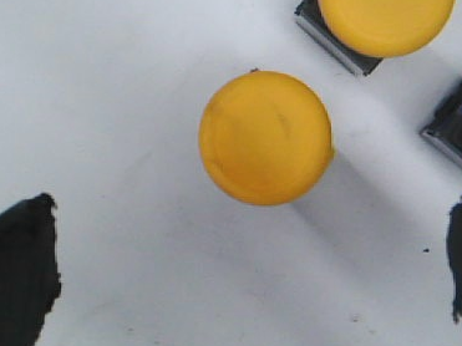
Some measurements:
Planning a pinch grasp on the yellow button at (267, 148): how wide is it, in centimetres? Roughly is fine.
4 centimetres
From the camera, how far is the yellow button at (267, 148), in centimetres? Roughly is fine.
17 centimetres
